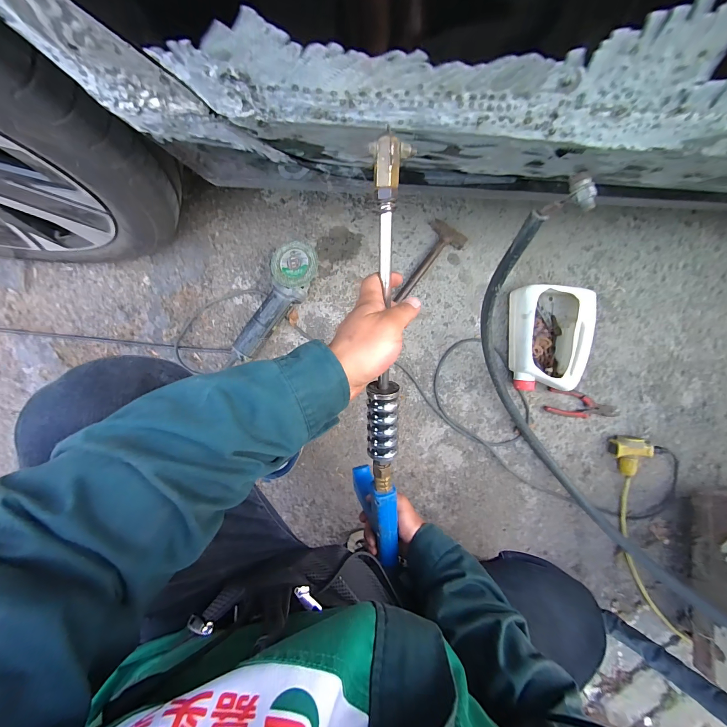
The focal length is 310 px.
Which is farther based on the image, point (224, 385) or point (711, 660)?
point (711, 660)

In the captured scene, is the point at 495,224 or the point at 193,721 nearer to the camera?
the point at 193,721

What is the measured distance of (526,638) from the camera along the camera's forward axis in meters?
0.377

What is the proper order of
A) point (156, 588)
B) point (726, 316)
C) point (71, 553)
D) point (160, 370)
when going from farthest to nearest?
point (726, 316), point (160, 370), point (156, 588), point (71, 553)

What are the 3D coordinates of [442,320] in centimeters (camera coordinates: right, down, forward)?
(18.9, -10.2, 73.9)

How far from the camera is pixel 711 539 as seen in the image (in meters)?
0.614

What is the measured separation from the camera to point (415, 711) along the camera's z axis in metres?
0.189

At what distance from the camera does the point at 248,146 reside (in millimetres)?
340

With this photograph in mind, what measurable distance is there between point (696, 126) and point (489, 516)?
73.6 centimetres

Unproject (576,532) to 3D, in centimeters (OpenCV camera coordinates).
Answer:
(51.6, 40.9, 75.1)

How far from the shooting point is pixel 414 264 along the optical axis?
2.420 feet

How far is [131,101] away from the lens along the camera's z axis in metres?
0.280

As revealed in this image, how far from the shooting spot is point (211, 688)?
5.64 inches

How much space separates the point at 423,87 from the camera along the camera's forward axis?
0.863ft

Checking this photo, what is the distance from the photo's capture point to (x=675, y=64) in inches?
9.54

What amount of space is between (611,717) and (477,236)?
119.0 centimetres

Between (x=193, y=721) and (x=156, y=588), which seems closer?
(x=193, y=721)

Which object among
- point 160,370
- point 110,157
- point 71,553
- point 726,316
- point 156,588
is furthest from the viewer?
point 726,316

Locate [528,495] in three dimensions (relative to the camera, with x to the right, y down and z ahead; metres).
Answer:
(0.393, 0.313, 0.736)

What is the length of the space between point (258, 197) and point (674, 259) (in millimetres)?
1030

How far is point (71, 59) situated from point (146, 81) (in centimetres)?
4.9

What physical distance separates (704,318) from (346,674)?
1068mm

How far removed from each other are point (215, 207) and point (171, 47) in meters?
0.553
